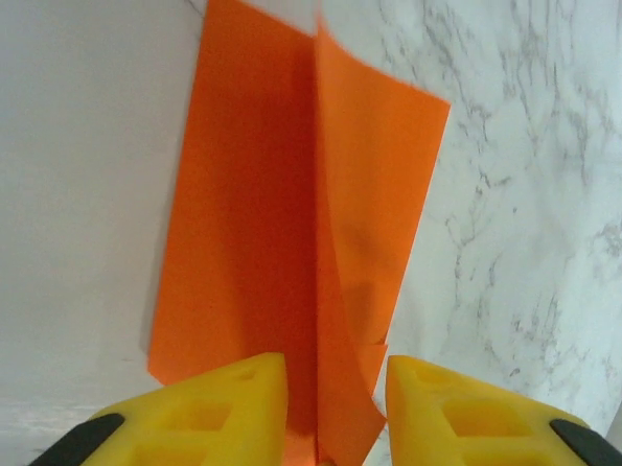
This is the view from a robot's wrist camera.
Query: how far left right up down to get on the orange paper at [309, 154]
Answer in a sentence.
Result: Translate 0.009 metres left and 0.037 metres up.
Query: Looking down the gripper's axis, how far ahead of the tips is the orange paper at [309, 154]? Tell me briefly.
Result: 0.053 metres ahead.
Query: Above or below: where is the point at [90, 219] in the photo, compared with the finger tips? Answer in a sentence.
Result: In the photo, the point at [90, 219] is above the finger tips.
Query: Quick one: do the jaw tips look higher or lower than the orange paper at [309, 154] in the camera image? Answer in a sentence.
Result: The jaw tips are lower in the camera image.
